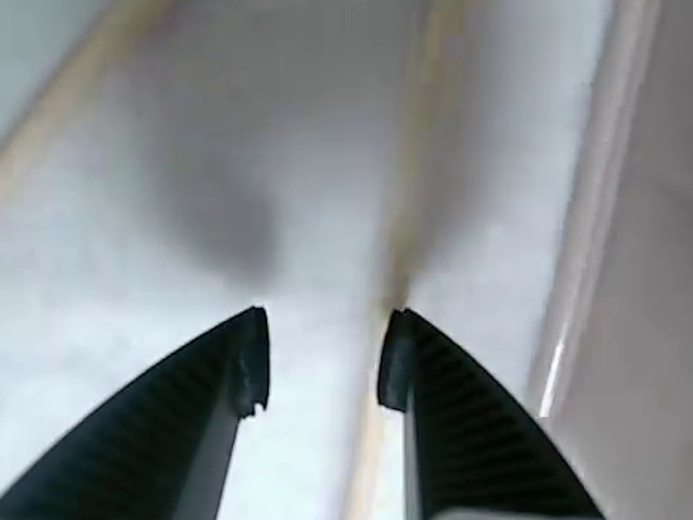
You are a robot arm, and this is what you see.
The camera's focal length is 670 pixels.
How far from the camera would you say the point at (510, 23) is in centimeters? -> It's 11.5 centimeters away.
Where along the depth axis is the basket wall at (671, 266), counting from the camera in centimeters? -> Estimated at 10.9 centimeters.
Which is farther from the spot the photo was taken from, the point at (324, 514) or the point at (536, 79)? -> It would be the point at (324, 514).
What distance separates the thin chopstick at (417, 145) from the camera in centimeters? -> Depth: 12.2 centimeters.
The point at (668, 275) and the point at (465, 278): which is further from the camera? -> The point at (465, 278) is the more distant one.
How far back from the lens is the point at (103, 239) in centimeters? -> Roughly 12.1 centimeters.
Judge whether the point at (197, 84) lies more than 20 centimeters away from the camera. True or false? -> False
